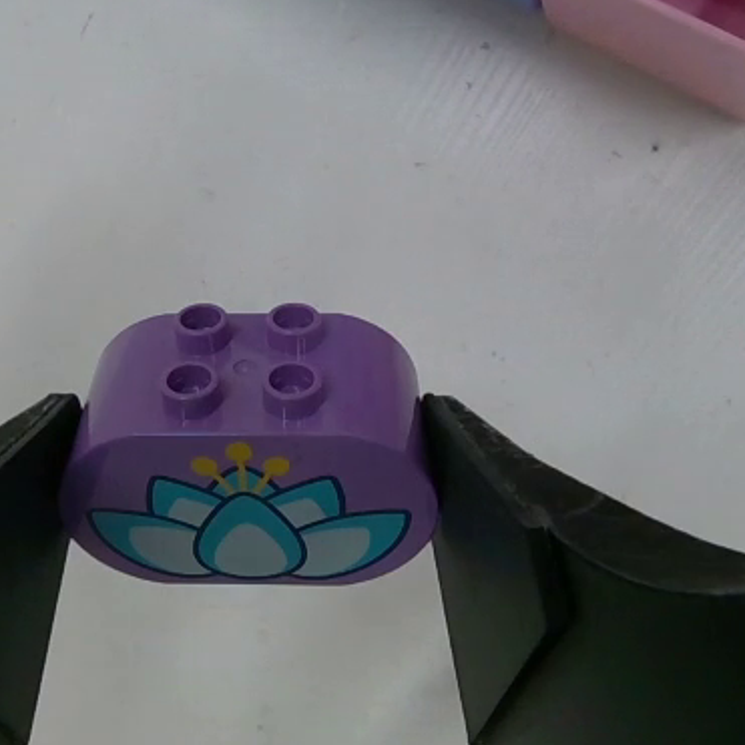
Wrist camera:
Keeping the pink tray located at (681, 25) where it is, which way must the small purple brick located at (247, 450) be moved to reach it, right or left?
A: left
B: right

B

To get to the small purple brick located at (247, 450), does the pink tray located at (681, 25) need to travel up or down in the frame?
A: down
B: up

A

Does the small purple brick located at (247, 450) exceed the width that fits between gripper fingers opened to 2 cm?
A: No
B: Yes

B

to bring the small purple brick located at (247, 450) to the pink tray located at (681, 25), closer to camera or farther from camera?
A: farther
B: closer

A

